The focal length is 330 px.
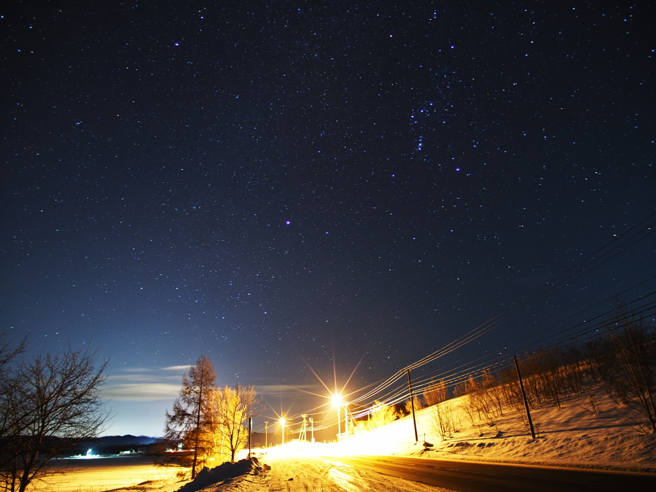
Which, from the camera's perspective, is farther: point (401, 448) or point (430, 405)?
point (430, 405)

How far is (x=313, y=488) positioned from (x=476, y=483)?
5.46m

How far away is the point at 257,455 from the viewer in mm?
40469

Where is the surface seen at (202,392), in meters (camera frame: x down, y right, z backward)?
(14.20, -12.21, -31.62)

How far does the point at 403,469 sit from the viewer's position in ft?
53.0

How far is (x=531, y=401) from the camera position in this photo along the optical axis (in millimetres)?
35469

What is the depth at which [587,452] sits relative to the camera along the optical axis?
56.7ft

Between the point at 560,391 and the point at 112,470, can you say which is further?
the point at 112,470

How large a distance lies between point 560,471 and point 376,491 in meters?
9.31

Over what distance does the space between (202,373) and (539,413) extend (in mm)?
32642

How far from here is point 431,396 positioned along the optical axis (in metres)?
71.5

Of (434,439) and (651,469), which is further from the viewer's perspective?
(434,439)

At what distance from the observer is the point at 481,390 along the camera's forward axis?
44.8m

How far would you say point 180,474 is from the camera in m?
31.4

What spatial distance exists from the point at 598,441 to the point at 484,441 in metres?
9.91

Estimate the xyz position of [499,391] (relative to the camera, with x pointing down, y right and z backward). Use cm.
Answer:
(1827, 2149, -4088)

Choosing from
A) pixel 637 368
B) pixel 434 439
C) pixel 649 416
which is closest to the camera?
pixel 649 416

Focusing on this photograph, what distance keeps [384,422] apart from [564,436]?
50.1m

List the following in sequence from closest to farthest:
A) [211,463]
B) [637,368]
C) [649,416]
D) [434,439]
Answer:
[649,416] → [637,368] → [211,463] → [434,439]

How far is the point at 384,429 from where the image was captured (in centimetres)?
5956

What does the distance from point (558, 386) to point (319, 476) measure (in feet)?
104

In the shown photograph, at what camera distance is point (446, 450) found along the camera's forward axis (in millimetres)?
27828

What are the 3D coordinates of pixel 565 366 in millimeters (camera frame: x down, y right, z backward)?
(13817, 27376, -37500)
